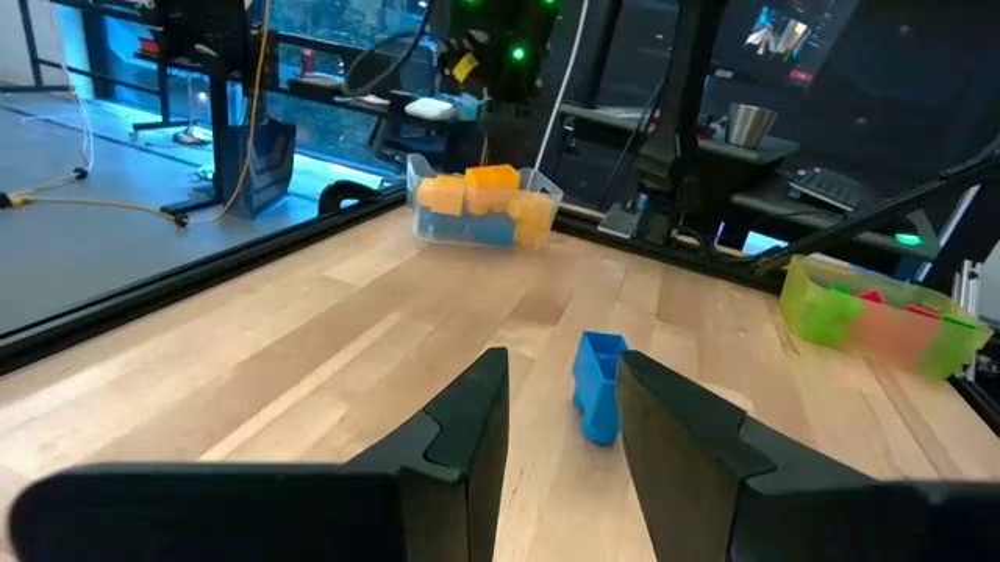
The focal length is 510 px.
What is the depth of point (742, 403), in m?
0.440
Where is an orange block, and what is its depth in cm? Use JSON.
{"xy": [442, 189], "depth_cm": 61.4}
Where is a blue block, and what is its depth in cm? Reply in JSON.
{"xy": [602, 345], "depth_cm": 38.6}
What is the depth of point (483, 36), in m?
0.483
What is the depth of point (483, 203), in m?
0.638
